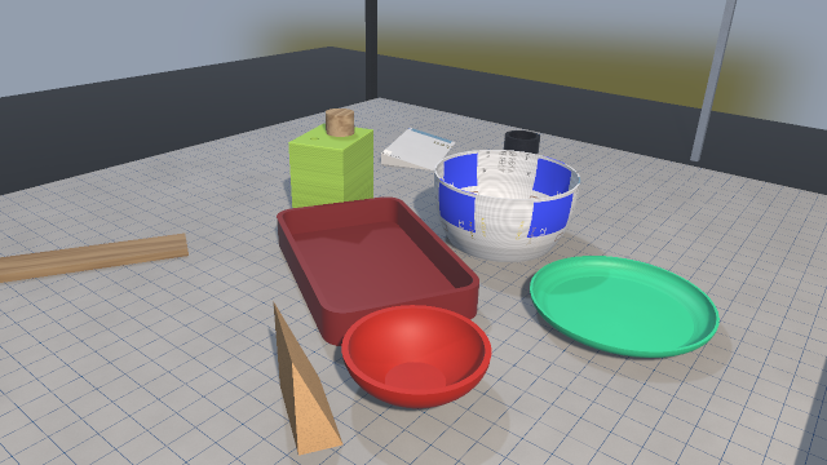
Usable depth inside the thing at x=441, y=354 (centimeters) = 2.6
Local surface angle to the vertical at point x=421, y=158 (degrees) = 78
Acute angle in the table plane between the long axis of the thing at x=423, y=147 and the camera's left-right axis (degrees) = 74
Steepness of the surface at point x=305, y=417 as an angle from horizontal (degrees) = 90
